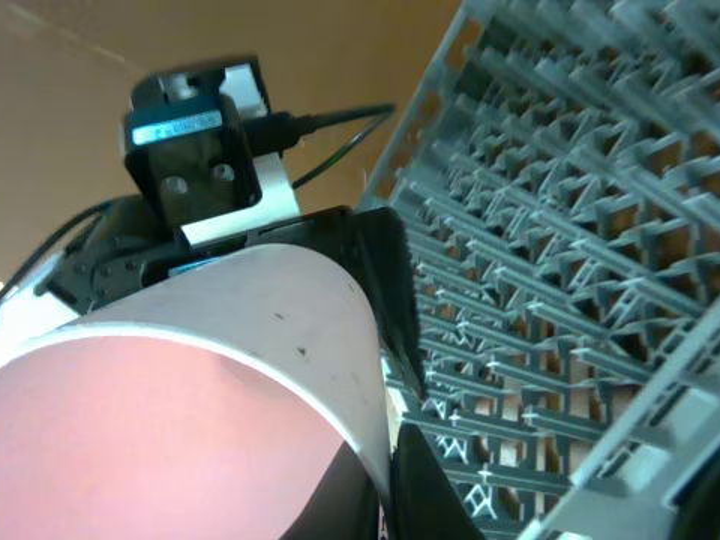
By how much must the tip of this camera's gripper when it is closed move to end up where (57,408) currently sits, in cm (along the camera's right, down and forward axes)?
(-6.8, -0.5, 1.0)

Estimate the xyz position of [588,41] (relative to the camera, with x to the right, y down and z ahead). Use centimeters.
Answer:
(23.6, -23.6, 48.6)

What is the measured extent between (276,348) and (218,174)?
141 mm

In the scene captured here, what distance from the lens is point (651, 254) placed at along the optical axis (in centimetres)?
35.8

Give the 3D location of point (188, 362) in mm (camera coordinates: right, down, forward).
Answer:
(-45, 25, 131)

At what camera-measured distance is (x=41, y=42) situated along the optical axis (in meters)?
0.690

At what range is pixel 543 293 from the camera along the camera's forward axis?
43.7 cm

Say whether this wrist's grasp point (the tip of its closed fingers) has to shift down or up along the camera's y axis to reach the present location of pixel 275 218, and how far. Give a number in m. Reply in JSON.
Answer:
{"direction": "up", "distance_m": 0.059}

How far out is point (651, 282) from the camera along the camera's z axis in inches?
13.39

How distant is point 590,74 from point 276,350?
0.488 meters

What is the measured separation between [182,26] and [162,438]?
2.503 feet

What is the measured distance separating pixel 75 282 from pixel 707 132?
1.410 feet

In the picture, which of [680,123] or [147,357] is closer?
[147,357]

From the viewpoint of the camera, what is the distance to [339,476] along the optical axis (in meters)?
0.070

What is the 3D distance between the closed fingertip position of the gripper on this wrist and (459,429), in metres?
0.389

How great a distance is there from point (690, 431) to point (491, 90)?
1.608 feet

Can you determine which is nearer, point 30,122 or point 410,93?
point 30,122

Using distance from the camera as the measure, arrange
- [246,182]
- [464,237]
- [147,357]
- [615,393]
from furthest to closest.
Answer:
1. [464,237]
2. [615,393]
3. [246,182]
4. [147,357]

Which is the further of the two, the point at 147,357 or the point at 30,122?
the point at 30,122

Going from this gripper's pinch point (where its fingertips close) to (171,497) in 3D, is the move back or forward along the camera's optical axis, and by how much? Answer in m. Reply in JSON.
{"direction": "forward", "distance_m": 0.027}

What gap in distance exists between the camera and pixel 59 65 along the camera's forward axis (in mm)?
708

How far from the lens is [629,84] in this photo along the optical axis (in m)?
0.423

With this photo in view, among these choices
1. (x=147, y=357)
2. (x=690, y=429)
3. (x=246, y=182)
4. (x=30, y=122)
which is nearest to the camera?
(x=147, y=357)

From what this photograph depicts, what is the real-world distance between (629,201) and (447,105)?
31.3 centimetres

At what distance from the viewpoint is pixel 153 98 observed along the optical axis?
0.241 m

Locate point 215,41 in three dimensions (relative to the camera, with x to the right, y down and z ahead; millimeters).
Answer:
(-222, -352, 755)

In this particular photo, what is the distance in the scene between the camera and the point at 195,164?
196 mm
